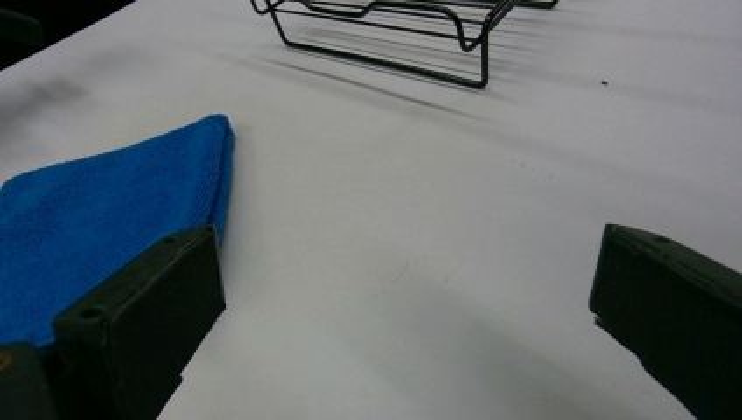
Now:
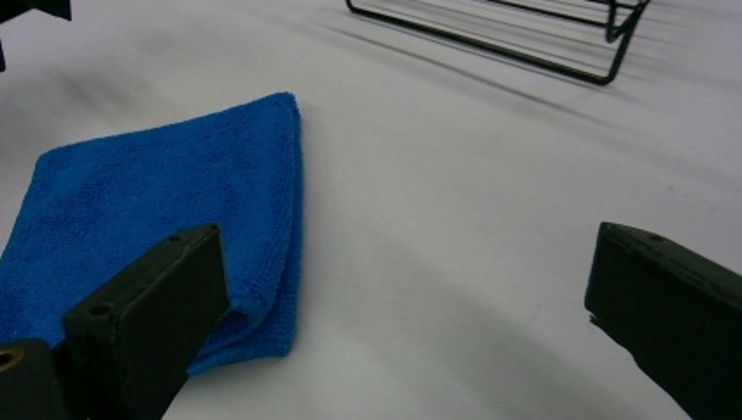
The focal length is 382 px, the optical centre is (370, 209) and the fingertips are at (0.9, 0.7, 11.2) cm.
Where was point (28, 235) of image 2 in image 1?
out of view
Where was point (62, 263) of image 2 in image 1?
[17, 267]
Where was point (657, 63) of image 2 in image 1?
[525, 68]
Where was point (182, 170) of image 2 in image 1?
[128, 184]
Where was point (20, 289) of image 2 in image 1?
out of view
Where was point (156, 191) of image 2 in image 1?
[104, 202]
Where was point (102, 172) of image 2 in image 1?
[58, 190]
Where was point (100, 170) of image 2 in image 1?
[57, 189]
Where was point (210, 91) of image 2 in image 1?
[160, 119]
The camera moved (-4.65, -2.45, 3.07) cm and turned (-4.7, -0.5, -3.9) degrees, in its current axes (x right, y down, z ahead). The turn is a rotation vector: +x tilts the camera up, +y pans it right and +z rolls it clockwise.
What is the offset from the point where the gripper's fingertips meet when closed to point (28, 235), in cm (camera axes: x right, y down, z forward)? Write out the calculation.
Same point in image 1: out of view, so can't triangulate
Estimated depth ≈ 19.4 cm
Right of the camera = (x - centre x) × depth / focal length = (28 - 370) × 19.4 / 382 = -17.4 cm
Down from the camera = (y - centre y) × depth / focal length = (235 - 209) × 19.4 / 382 = 1.3 cm
From the fingertips = (right, down, depth) - fingertips = (-17.4, 1.3, 19.4) - (0.9, 0.7, 11.2) = (-18.3, 0.6, 8.2) cm
If I closed now, would that point be between the fingertips? no
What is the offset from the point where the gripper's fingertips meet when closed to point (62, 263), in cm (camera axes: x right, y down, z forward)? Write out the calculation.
Same point in image 1: (17, 267)
Lens distortion: small
Without the rotation = (17, 267) rotated by (4.7, 0.5, 3.9) degrees = (23, 211)
Disparity in y = 211 - 263 = -52 px
Pixels from centre = 211 - 209 = 2 px
Depth = (focal length × move down - pixels from centre × move ahead) / disparity = (382 × (-2.45) - 2 × 3.07) / (-52) = (-935.9 - 6.14) / (-52) = -942.04 / (-52) = 18.1 cm
Right of the camera ≈ -14.8 cm
Down from the camera ≈ 2.6 cm
From the fingertips = (right, down, depth) - fingertips = (-14.8, 2.6, 18.1) - (0.9, 0.7, 11.2) = (-15.7, 1.9, 6.9) cm
If I closed now, would that point be between the fingertips? no
